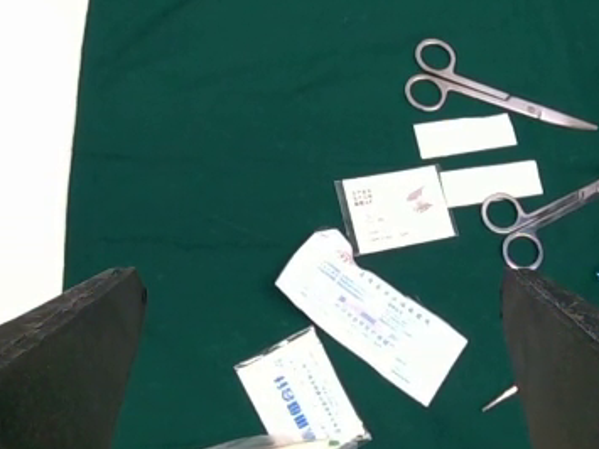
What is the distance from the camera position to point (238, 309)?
1.258ft

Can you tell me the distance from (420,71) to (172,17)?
16.8 cm

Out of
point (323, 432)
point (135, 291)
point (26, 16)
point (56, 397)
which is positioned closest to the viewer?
point (56, 397)

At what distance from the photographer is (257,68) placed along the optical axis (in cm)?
42.8

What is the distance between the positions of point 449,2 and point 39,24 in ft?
0.901

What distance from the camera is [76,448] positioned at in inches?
4.67

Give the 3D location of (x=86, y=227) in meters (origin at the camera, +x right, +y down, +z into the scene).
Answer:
(-0.121, 0.001, 0.388)

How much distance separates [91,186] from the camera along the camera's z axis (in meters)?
0.396

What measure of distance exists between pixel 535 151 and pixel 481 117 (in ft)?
0.142

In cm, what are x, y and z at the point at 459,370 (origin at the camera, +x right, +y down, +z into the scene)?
(9.5, 8.6, 38.7)

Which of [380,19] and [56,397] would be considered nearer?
[56,397]

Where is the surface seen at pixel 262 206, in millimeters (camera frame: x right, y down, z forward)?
(-22, -11, 403)

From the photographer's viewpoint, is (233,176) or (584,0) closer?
(233,176)

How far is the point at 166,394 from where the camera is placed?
0.366m

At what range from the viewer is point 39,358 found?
0.105m

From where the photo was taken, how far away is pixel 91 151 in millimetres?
402

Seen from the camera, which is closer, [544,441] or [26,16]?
[544,441]

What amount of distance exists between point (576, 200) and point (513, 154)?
0.169ft

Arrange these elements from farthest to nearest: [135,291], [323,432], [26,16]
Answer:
1. [26,16]
2. [323,432]
3. [135,291]

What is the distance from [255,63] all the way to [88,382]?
0.333 metres

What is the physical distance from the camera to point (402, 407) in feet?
1.238

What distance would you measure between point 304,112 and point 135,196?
11.7cm

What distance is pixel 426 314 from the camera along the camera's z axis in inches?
15.37
